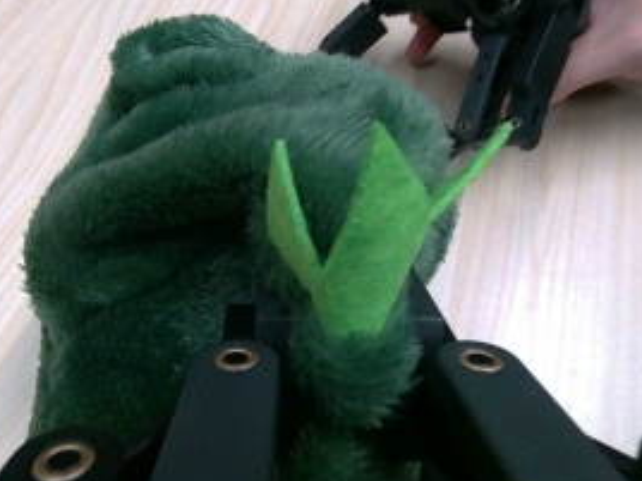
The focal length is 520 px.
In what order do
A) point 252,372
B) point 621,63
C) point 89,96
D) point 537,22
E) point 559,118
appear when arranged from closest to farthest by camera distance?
1. point 252,372
2. point 537,22
3. point 621,63
4. point 89,96
5. point 559,118

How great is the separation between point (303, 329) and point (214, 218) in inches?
1.37

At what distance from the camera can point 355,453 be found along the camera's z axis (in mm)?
76

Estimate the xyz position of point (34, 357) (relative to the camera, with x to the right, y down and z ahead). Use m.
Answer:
(-0.122, 0.050, 0.211)

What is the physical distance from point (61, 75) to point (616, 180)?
0.33 m

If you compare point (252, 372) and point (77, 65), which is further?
point (77, 65)

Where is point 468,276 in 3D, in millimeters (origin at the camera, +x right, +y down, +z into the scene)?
(69, 17, 254)

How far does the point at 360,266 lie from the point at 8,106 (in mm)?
291

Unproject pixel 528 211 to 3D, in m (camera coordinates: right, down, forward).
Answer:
(0.107, -0.015, 0.279)

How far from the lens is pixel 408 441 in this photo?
0.08m

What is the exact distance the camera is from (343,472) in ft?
0.25

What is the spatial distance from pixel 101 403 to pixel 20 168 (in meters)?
0.21

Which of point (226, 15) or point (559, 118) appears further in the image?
point (226, 15)

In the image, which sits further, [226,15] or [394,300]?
[226,15]

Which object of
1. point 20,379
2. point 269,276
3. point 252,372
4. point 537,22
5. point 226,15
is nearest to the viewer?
point 252,372

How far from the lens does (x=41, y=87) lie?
296 mm

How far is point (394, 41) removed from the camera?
1.133ft

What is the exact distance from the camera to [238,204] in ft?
0.32

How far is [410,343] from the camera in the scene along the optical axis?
79mm

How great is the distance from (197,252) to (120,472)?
0.191ft

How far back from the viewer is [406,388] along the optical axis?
0.250 ft

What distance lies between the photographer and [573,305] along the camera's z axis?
0.25 meters

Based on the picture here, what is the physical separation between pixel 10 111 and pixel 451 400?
306 millimetres
